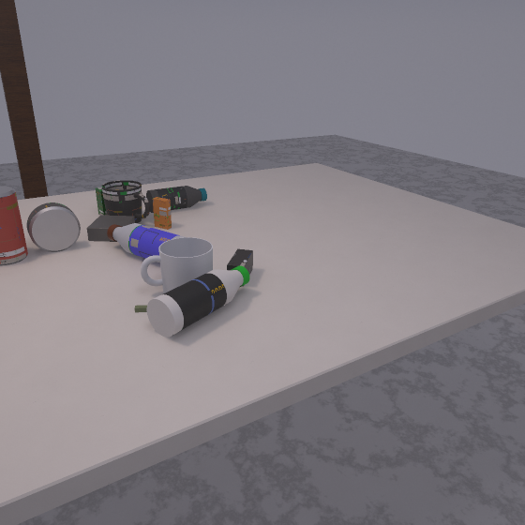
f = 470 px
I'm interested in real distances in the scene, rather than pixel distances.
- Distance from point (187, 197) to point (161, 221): 129mm
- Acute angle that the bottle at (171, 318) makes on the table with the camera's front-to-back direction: 36 deg
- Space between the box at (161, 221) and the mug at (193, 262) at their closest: 227mm
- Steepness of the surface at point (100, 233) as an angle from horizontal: 90 deg
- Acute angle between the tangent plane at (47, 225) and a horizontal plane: 90 deg
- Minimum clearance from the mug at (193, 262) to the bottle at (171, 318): 6mm
